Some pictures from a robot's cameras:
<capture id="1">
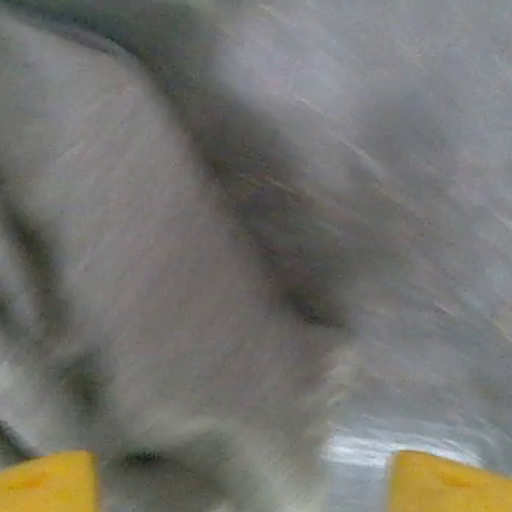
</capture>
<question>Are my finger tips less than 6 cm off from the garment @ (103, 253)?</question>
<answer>no</answer>
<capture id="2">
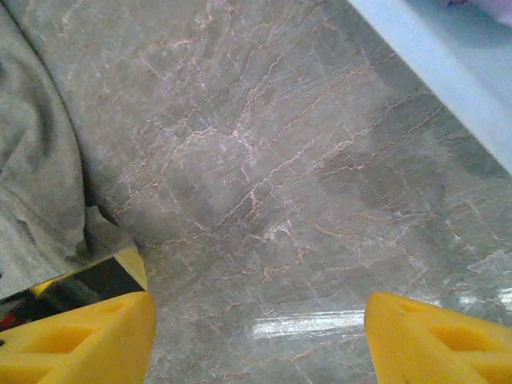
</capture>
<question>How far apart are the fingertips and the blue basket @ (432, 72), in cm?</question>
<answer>8.9 cm</answer>
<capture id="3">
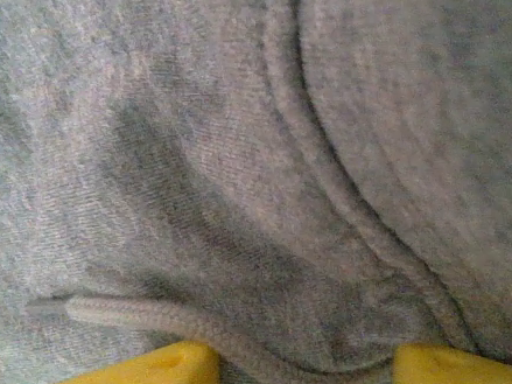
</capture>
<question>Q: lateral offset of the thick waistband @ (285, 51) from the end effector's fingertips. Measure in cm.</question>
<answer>left by 0.4 cm</answer>
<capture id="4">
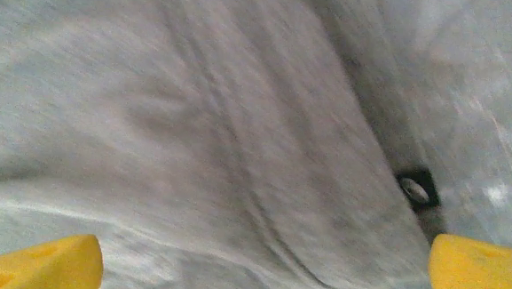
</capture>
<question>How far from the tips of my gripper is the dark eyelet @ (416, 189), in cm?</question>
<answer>8.9 cm</answer>
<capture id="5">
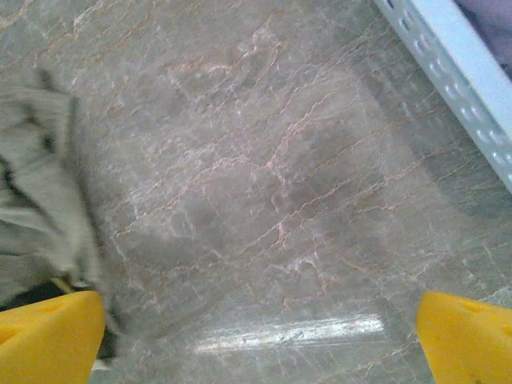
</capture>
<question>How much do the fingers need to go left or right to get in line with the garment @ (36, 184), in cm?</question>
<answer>left by 19.1 cm</answer>
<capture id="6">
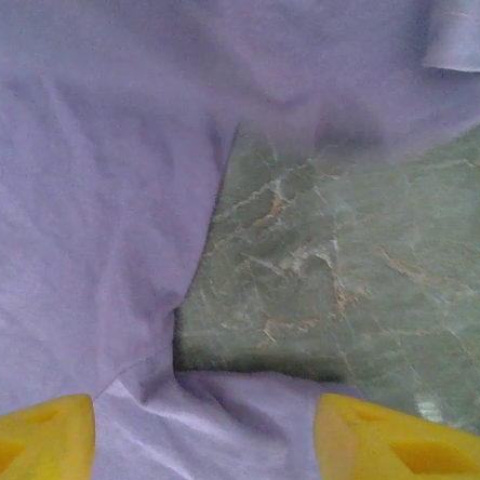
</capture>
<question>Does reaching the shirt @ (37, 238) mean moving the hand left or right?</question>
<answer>left</answer>
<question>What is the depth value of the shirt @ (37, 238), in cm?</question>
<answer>18.6 cm</answer>
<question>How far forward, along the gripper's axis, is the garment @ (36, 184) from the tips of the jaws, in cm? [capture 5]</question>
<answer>17.1 cm</answer>
